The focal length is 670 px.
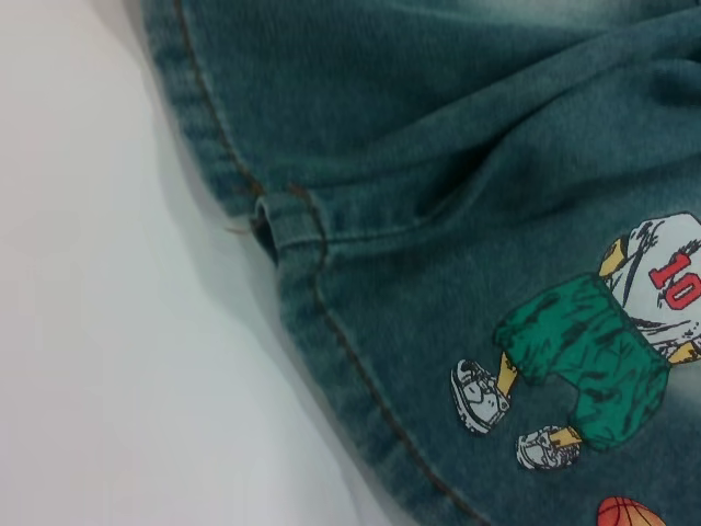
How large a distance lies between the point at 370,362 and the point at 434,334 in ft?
0.09

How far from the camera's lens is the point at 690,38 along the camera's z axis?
0.30 metres

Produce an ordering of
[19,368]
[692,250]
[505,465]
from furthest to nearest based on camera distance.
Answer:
[692,250]
[505,465]
[19,368]

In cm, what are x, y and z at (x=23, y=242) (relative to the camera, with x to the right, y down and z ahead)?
(-10.1, -0.8, 21.3)

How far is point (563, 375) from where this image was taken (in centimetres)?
25.1

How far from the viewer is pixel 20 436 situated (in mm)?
194

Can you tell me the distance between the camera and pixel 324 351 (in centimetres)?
22.7

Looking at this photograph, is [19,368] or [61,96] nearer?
[19,368]

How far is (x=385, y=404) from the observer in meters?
0.23

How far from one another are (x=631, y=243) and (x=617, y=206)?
0.02 meters

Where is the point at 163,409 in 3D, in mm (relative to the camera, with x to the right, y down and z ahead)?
(-56, 44, 208)

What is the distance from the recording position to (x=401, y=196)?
24.7cm

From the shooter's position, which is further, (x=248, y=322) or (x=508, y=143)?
(x=508, y=143)

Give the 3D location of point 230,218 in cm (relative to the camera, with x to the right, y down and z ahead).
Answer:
(-4.0, -1.7, 23.4)

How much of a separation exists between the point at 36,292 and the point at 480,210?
0.16m

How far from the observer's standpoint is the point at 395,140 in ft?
0.81

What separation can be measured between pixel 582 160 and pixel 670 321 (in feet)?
0.25

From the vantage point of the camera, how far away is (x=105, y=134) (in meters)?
0.23

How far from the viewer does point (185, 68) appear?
25.1cm

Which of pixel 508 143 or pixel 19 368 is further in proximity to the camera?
pixel 508 143

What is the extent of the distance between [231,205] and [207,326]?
4.3 cm

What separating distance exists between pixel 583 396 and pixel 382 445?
0.08m

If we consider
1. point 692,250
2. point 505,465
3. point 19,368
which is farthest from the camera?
point 692,250
